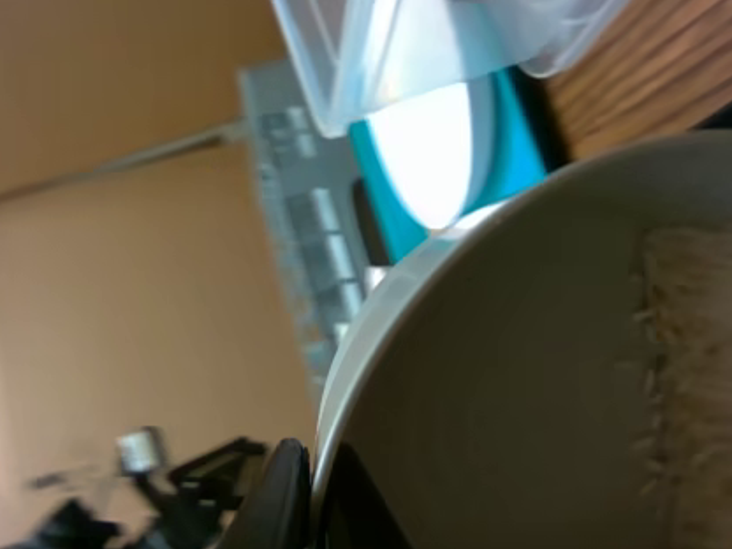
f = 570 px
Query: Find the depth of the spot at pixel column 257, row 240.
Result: 48.9 inches
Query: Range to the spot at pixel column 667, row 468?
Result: 5.8 inches
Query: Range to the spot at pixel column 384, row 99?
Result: 8.8 inches
